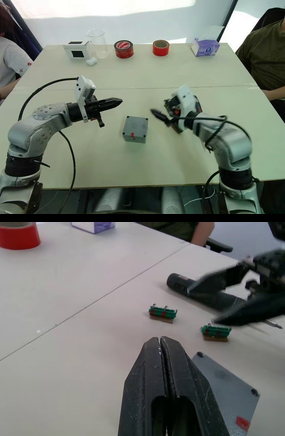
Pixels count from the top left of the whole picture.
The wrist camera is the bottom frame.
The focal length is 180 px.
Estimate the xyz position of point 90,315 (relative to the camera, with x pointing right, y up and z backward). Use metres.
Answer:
(-0.090, 0.022, -0.300)

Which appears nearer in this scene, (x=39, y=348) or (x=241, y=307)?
(x=241, y=307)

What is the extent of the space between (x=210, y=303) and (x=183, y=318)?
75mm

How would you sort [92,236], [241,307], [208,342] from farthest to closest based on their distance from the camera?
1. [92,236]
2. [208,342]
3. [241,307]

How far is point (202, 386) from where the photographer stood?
6.3 centimetres

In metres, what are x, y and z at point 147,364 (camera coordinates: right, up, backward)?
(0.002, -0.014, -0.069)

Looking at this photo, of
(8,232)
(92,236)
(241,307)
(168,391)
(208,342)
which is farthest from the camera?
(92,236)

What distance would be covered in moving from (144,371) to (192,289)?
169mm

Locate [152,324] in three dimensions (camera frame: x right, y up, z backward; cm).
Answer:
(1.6, 0.8, -30.7)

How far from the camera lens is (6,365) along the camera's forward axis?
0.701 ft

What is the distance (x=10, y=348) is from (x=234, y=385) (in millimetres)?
278

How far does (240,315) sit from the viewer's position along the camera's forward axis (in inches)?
6.69

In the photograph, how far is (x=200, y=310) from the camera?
0.358 metres

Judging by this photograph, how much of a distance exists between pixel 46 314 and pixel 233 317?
0.274 m

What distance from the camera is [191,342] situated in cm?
28.8

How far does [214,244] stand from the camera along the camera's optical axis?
882mm

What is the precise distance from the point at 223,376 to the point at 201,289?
10.4 cm

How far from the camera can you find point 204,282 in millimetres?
212

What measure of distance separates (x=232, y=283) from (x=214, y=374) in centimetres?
11.9

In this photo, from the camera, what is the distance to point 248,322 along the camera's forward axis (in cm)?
17.3

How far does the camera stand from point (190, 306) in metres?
0.364

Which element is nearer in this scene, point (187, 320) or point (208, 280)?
point (208, 280)

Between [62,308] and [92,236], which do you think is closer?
[62,308]
